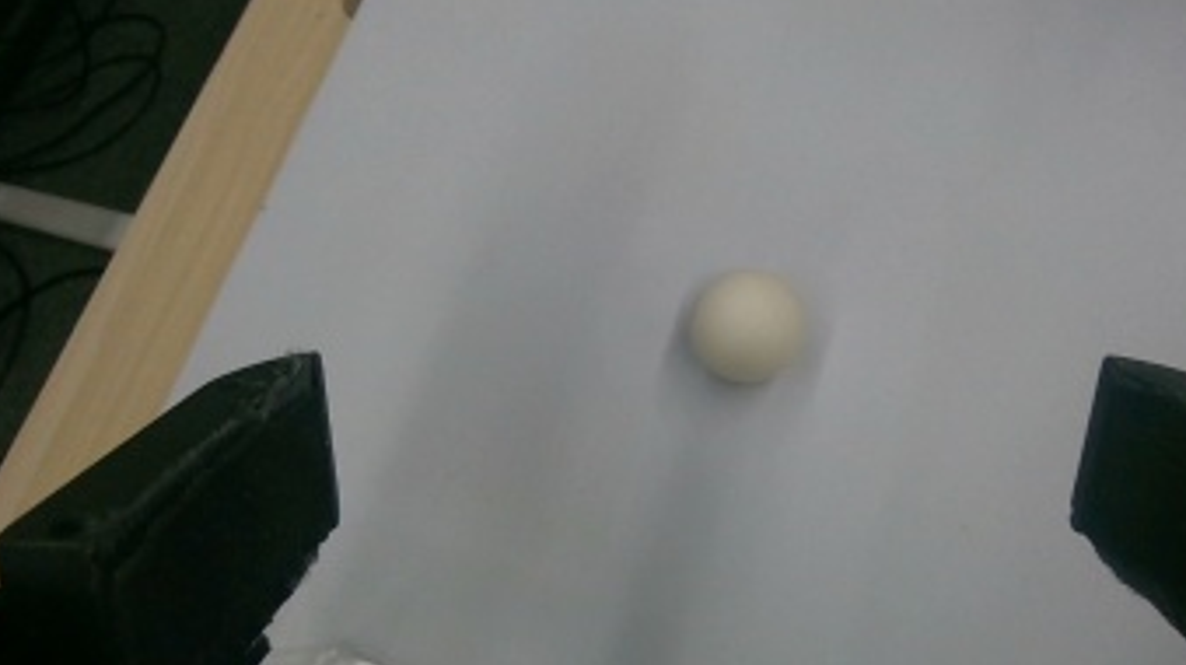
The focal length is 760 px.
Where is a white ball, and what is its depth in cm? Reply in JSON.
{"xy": [746, 327], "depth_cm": 25.6}
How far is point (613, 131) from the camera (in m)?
0.34
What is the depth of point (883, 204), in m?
0.30
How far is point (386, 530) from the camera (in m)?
0.30
